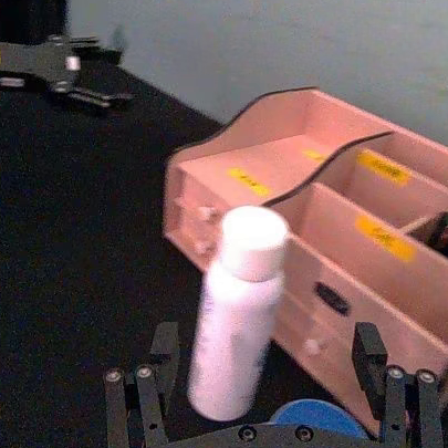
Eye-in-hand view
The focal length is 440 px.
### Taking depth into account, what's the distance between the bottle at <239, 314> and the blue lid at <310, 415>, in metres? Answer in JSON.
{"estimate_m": 0.071}

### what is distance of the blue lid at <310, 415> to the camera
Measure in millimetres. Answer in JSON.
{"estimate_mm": 237}

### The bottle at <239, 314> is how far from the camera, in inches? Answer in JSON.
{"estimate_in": 9.0}

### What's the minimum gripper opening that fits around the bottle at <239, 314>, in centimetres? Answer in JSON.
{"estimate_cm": 4.2}

